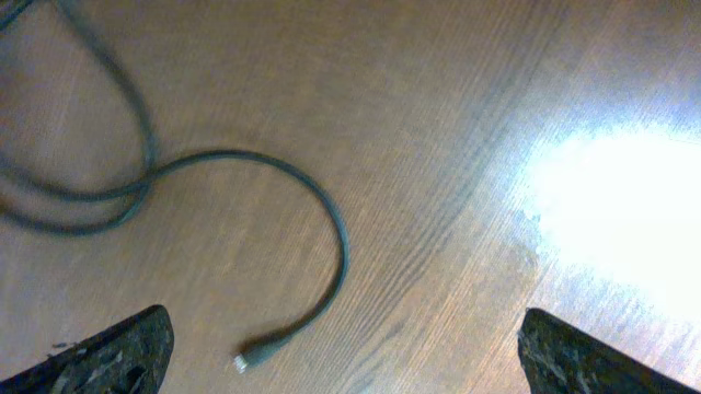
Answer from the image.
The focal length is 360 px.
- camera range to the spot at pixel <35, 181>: 257mm
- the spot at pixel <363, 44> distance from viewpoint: 242mm
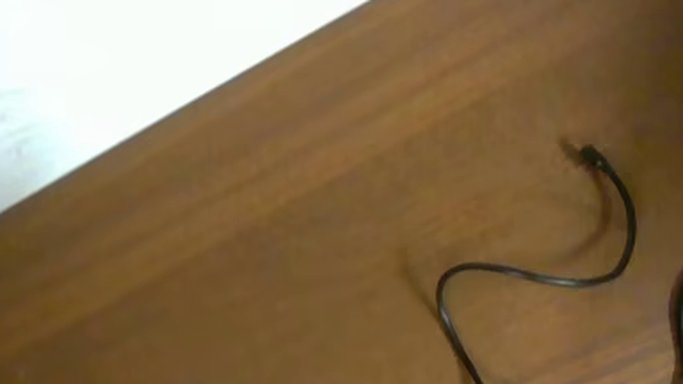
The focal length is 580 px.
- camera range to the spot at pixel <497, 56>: 548mm
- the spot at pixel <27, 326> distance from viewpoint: 539mm
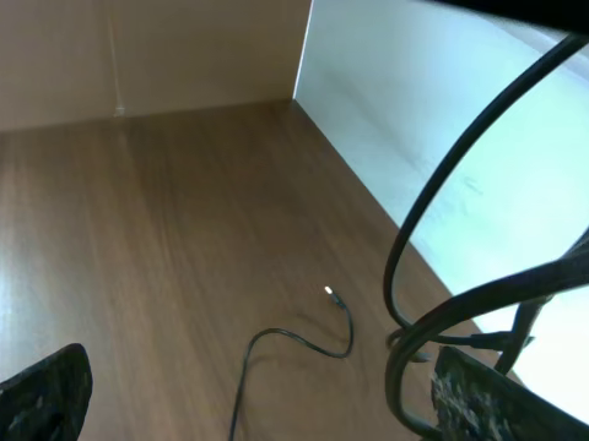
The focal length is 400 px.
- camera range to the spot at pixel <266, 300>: 599mm
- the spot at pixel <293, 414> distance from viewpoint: 499mm
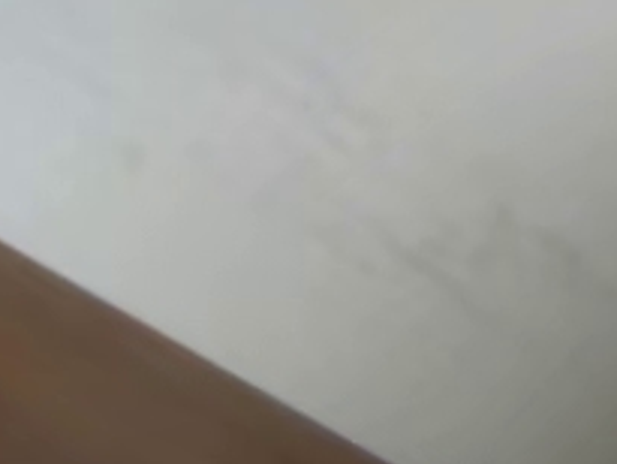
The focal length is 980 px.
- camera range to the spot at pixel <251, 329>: 661mm
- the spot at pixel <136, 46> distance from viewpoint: 601mm
